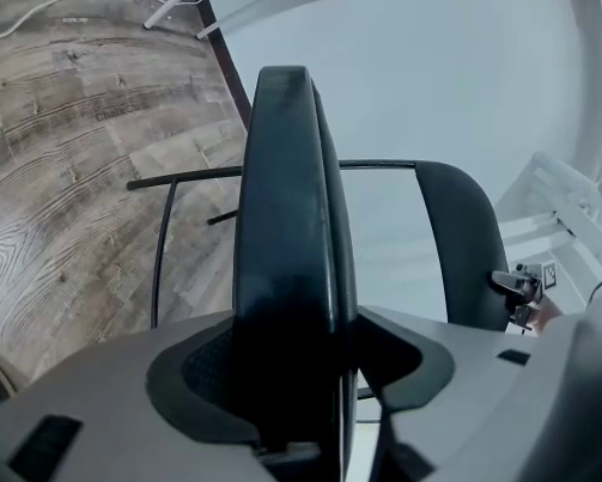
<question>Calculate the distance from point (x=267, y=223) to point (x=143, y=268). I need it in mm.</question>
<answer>527 millimetres</answer>
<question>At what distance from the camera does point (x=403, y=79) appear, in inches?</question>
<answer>26 inches</answer>
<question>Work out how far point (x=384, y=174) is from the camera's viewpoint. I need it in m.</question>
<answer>1.02 metres</answer>
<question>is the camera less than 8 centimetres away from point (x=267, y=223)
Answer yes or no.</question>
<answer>no</answer>
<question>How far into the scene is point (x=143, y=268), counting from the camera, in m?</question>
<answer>0.41 metres</answer>
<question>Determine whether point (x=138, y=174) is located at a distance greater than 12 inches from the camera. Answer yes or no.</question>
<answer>yes</answer>
